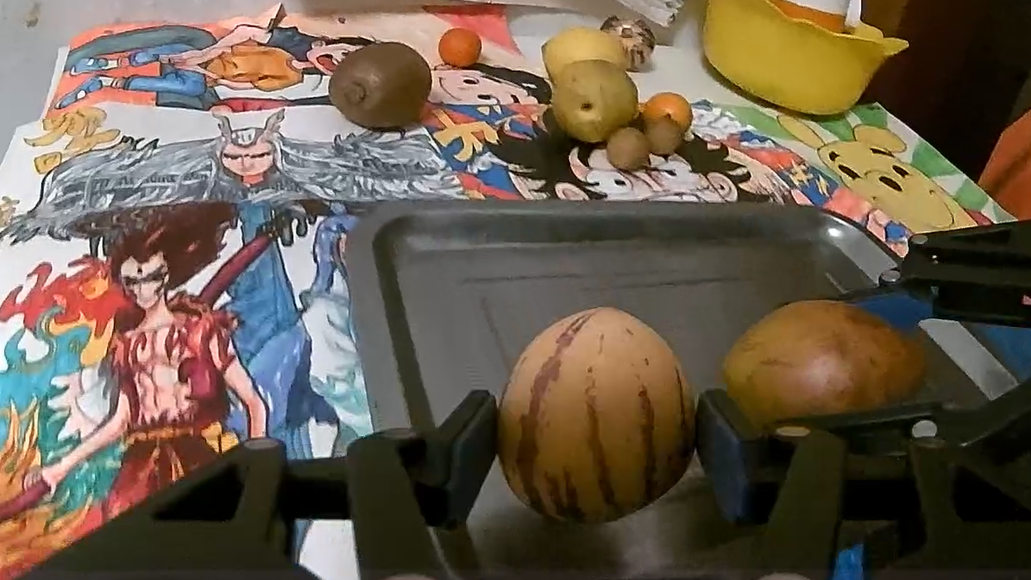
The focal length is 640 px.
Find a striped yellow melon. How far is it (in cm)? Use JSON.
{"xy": [595, 413], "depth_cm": 13.8}
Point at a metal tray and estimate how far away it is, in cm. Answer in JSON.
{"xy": [590, 256], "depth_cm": 31.0}
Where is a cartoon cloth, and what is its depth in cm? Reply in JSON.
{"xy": [160, 256], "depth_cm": 20.9}
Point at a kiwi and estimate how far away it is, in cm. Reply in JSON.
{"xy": [380, 85], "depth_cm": 33.5}
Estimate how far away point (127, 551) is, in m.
0.053
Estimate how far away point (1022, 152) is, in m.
0.703
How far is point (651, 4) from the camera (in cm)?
59.4
